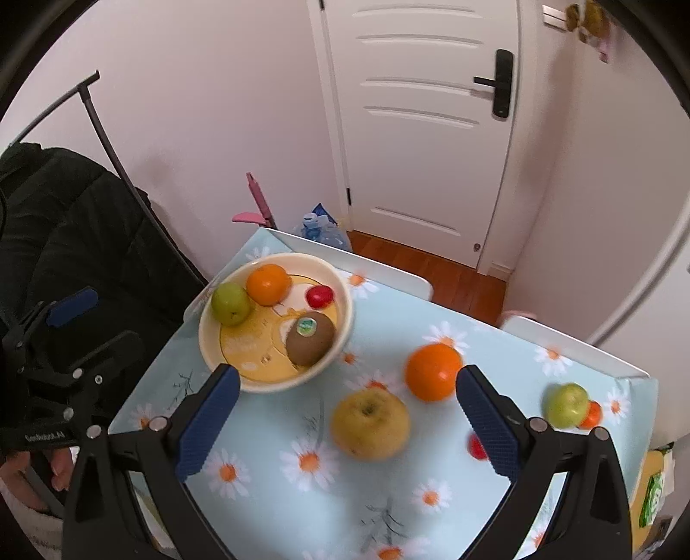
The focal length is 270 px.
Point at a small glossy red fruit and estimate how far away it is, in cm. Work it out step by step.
Location: (319, 296)
Opposite edges: (306, 300), (333, 292)
Size in pixels = sqrt((333 - 306)^2 + (300 - 292)^2) = 28 px
Physical size ≈ 3.5 cm
Distance = focal length * physical size / size in pixels = 270 * 3.5 / 28 = 33.8 cm
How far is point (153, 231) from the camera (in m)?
0.484
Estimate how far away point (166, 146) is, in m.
0.519
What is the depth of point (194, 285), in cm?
60.7
